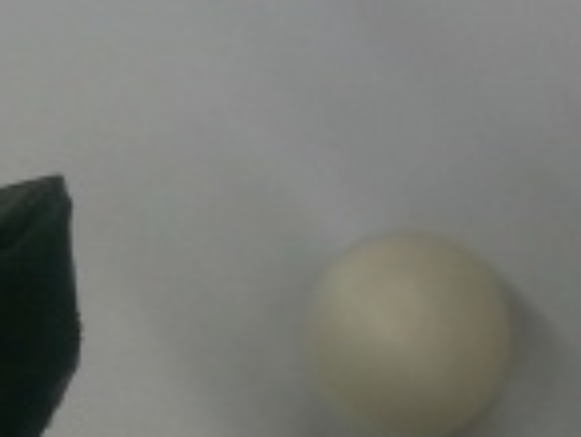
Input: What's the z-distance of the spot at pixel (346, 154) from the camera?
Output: 213 millimeters or so.
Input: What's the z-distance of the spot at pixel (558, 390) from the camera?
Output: 186 millimeters or so.
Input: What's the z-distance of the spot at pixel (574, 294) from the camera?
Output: 193 millimeters or so.
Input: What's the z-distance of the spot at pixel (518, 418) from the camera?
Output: 185 millimeters or so.
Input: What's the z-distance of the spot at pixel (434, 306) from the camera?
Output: 156 millimeters or so.
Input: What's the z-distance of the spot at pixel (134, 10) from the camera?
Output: 236 millimeters or so.
